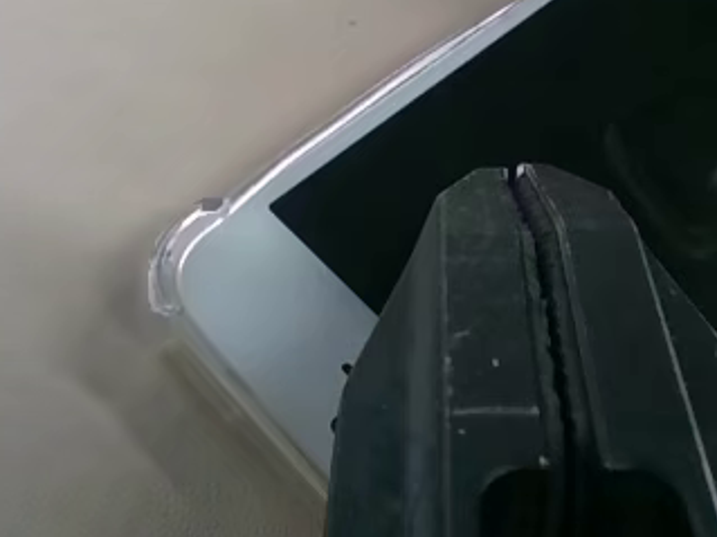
**Is the spot at (120,517) more remote from the camera than the spot at (554,250)? Reply YES or NO.**
YES.

**How far into the scene is the spot at (118,356), counting from the camera in mm?**
107 mm.

**Can you tell how far the spot at (156,358) is from the camera in mm?**
106 mm.

**Find the real distance, not the image one, between the spot at (126,466) and the spot at (554,250). Answer in mm.**
55 mm.

